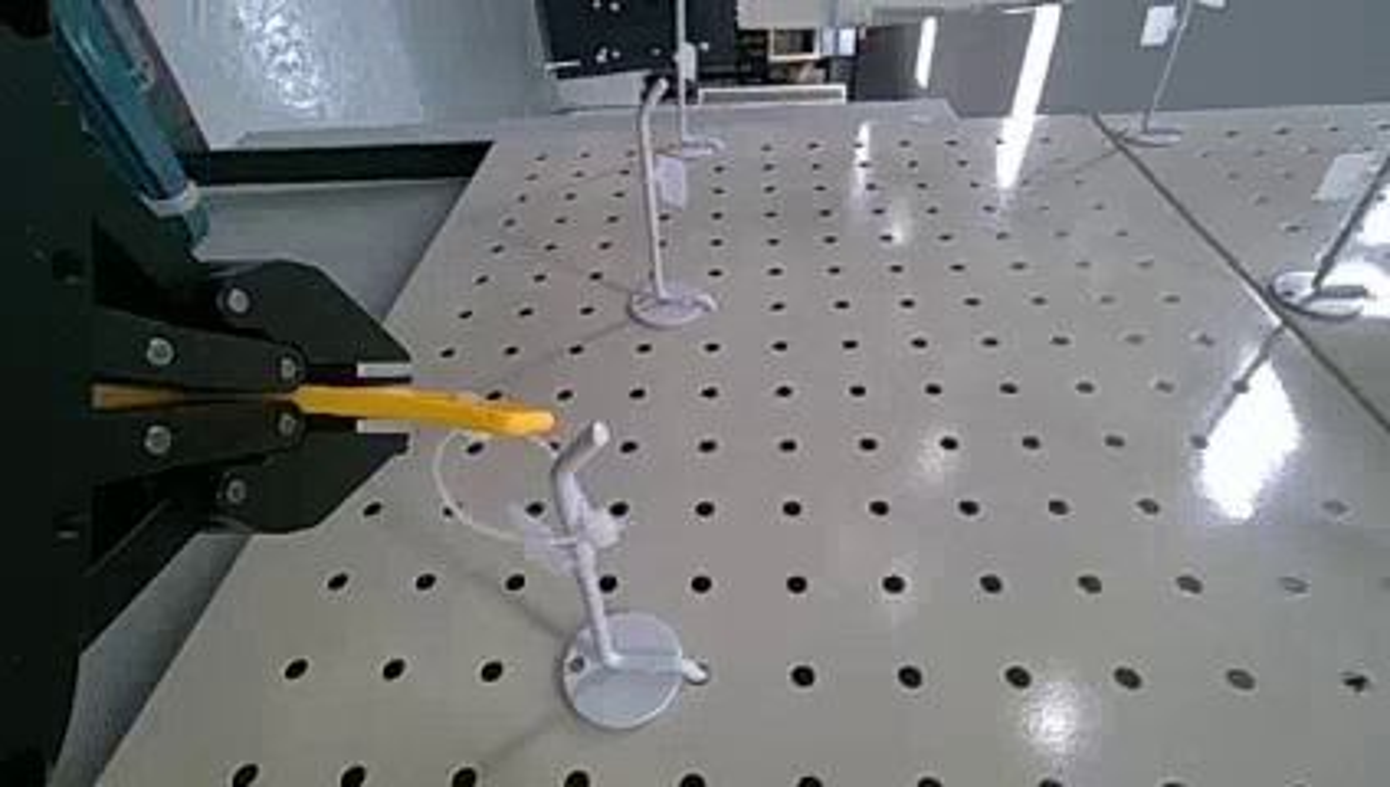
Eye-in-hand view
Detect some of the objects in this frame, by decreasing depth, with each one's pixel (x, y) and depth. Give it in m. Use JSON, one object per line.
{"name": "white metal hook stand", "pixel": [1145, 136], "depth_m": 0.424}
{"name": "white metal hook stand", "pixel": [660, 303], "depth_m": 0.321}
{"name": "white metal hook stand", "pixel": [1306, 293], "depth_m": 0.302}
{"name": "white paper tag", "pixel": [670, 175], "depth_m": 0.272}
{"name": "white paper tag", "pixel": [1345, 178], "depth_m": 0.268}
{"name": "white metal hook stand", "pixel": [621, 670], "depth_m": 0.193}

